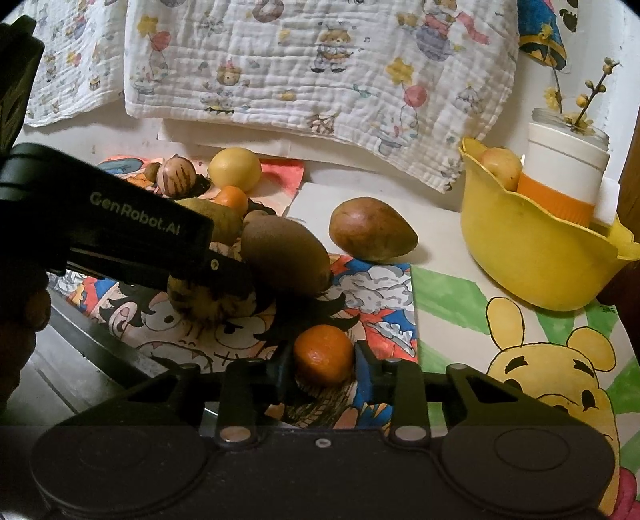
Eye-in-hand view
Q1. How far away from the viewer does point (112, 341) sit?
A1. 14.3 centimetres.

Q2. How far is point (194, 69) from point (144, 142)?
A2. 17.4 centimetres.

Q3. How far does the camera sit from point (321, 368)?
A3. 13.2 centimetres.

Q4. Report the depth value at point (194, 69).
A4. 26.7 centimetres.

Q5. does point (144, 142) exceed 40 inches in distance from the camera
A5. Nope.

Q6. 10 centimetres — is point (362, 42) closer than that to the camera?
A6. Nope.

